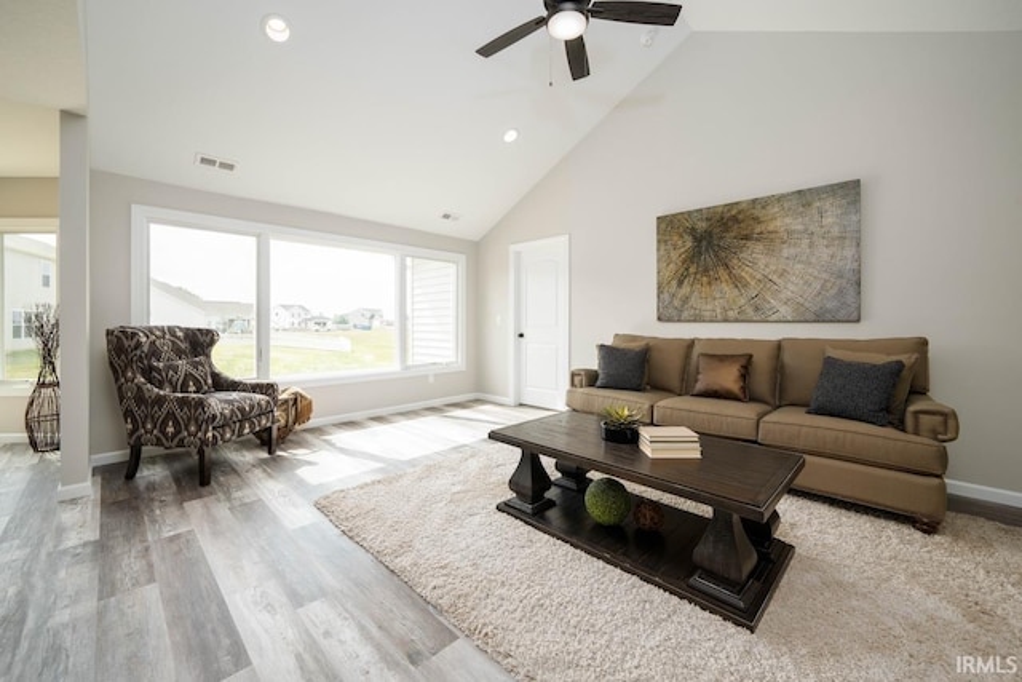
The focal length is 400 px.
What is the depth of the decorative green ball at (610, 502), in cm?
197.5
